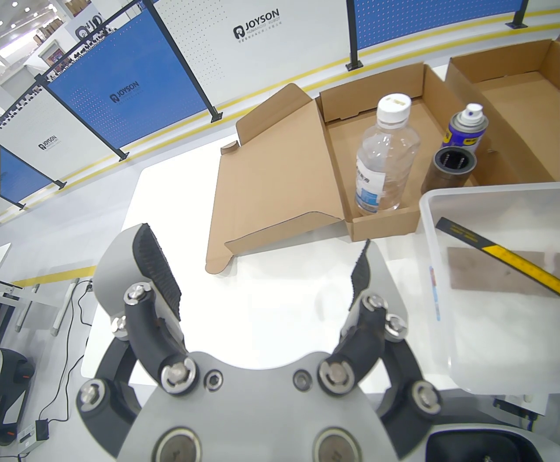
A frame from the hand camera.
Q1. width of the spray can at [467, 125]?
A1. 44mm.

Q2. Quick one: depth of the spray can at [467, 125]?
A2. 250mm.

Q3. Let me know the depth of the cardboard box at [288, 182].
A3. 380mm.

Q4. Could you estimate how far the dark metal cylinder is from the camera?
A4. 277mm.

